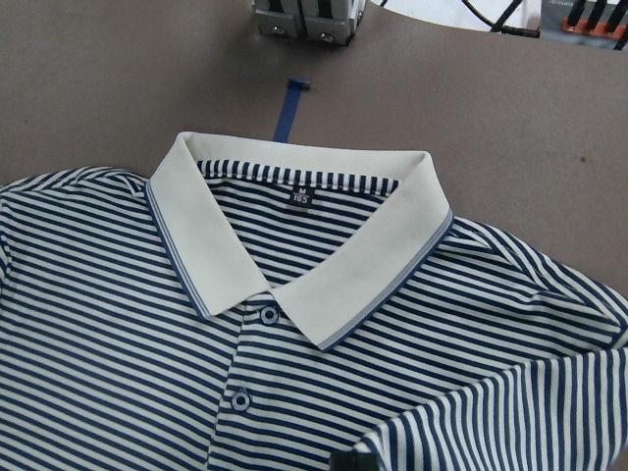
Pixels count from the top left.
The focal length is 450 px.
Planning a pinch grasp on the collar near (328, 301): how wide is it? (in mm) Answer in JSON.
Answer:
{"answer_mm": 109}
